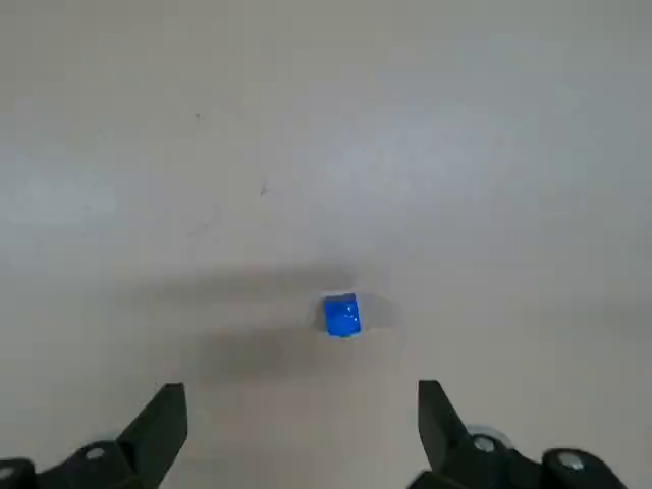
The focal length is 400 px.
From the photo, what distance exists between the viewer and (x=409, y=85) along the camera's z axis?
0.382m

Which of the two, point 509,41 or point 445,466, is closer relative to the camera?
point 445,466

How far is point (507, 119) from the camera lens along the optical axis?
1.255ft

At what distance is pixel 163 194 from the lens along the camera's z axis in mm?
396

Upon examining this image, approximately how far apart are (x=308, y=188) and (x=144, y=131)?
0.569ft

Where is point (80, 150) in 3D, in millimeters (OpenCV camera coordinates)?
(-248, -97, 394)

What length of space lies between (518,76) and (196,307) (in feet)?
1.287

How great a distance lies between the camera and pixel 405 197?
1.281 ft

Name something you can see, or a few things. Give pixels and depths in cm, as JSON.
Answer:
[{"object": "small loose blue block", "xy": [342, 316], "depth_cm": 35.6}]

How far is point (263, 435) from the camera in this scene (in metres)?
0.412

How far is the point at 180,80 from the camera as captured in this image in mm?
387

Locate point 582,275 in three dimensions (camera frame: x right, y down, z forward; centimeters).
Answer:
(25.4, 2.9, 39.1)

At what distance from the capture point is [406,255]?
394mm

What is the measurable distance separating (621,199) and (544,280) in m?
0.109

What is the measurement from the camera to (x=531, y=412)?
402 mm

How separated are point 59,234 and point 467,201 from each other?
0.414 metres

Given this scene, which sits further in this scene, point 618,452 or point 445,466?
point 618,452

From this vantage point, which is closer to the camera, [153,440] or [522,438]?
[153,440]
